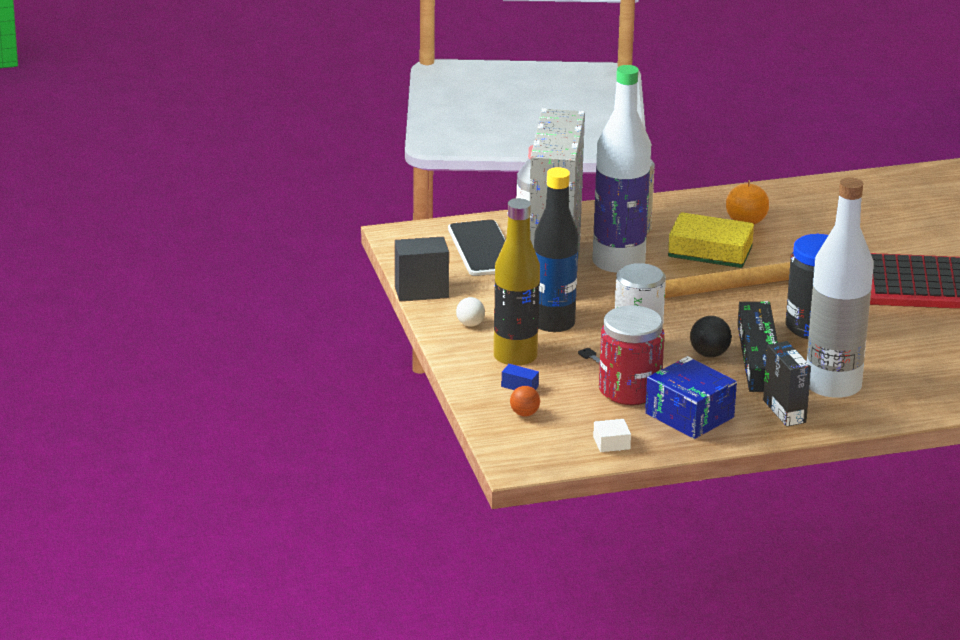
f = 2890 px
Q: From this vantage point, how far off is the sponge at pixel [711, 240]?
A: 4.12 m
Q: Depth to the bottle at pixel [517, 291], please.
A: 3.83 m
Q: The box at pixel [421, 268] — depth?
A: 4.01 m
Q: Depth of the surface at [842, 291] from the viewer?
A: 3.75 m
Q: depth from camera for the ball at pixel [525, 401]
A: 3.75 m
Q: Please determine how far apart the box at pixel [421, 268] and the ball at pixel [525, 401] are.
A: 0.34 m
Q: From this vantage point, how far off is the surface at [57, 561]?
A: 4.89 m
